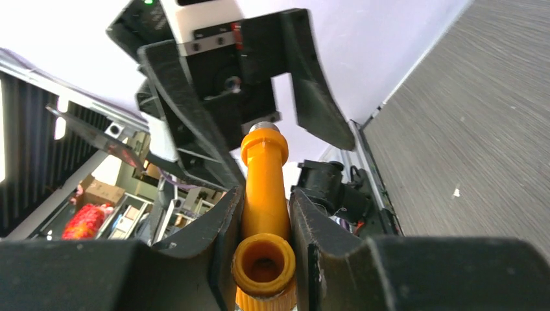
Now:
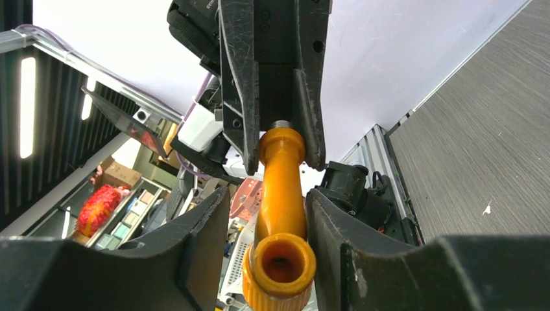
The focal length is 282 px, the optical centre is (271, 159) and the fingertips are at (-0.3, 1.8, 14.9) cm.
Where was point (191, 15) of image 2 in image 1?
[139, 33]
